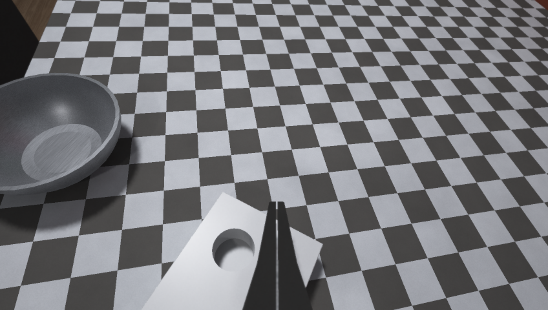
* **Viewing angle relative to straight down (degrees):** 34
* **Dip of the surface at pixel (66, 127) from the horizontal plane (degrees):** 4
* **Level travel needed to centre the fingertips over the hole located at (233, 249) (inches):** 1.3
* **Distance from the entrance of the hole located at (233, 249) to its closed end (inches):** 0.9
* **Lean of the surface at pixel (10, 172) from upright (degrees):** 50
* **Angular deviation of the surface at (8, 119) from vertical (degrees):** 32
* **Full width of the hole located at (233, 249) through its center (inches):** 1.1
